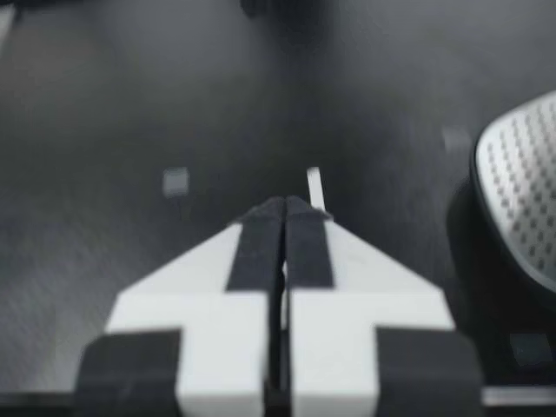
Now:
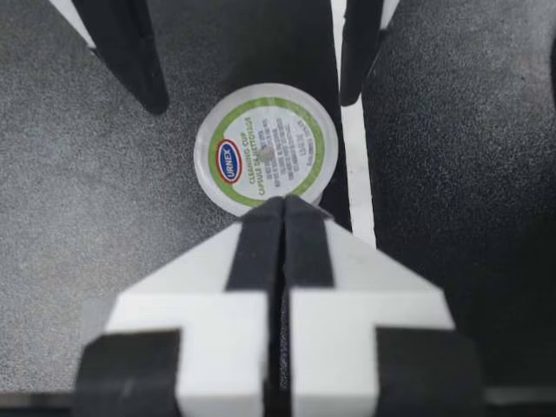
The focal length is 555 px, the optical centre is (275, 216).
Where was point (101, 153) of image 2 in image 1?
hidden
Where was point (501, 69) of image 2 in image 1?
[413, 223]
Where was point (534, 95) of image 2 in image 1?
[434, 238]
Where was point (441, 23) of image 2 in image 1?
[375, 198]
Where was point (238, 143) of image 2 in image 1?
hidden
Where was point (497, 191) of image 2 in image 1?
hidden
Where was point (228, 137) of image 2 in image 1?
hidden
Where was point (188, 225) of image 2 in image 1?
hidden
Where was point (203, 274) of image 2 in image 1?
on the gripper
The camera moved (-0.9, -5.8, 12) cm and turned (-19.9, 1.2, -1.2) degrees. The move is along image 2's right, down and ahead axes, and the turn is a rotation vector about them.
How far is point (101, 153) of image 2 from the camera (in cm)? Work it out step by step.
In image 1: hidden, so can't triangulate
Estimated depth ≈ 24.3 cm
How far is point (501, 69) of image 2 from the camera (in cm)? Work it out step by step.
In image 1: (413, 223)
Lens distortion: small
With the camera's turn undone = (413, 223) rotated by (19.9, -1.2, 1.2) degrees = (410, 27)
Shift in x = 410 - 501 = -91 px
Pixels from centre = 410 - 275 = 135 px
Depth = (focal length · move right - pixels from centre · move ahead) / shift = (555 · (-0.9) - 135 · 12) / (-91) = (-499.5 - 1620) / (-91) = -2119.5 / (-91) = 23.3 cm
